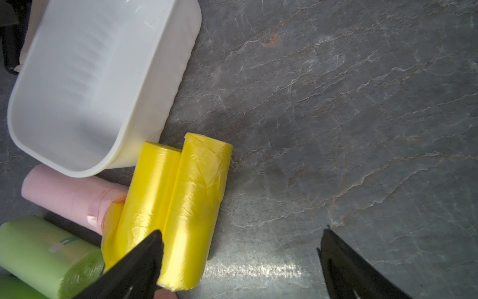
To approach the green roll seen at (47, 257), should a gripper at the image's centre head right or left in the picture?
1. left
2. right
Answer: 1
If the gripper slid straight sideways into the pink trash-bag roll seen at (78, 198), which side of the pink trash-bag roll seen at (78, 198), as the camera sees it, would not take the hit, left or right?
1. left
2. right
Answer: 1
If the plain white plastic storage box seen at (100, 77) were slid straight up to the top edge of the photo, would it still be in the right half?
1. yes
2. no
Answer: 2
